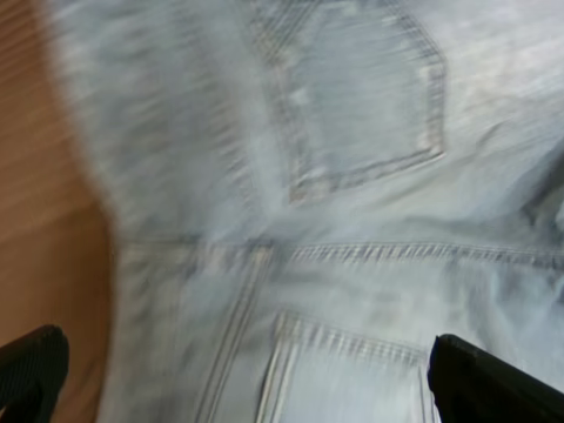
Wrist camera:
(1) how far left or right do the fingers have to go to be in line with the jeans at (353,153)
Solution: My estimate is 68 mm right.
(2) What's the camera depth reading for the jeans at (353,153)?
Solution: Roughly 254 mm from the viewpoint.
